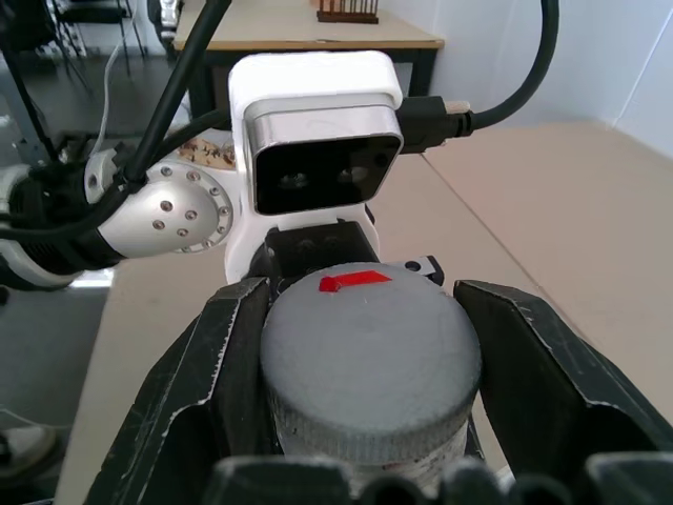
depth check: pixel [120, 201] vs pixel [593, 324], which is farther
Pixel [593, 324] is farther.

Need depth of pixel [445, 175] from the camera.
It's 58.3cm away.

From the camera's point of view, is pixel [296, 64] more than 8.8cm away? True or false?
True

Say the depth of pixel [394, 372].
Maybe 7.9cm.

